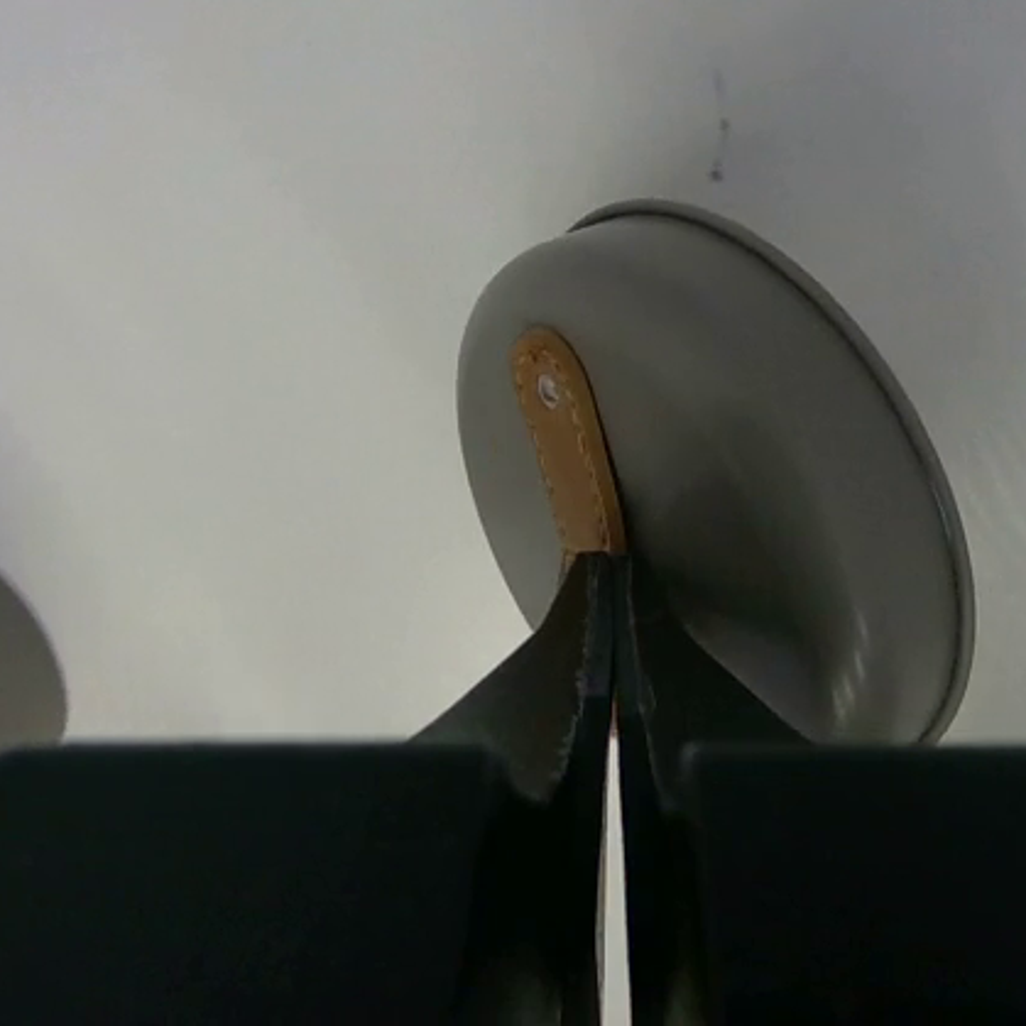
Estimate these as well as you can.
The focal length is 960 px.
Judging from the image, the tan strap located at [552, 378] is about 1.3 inches long.
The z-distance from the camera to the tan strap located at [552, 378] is 5.4 inches.
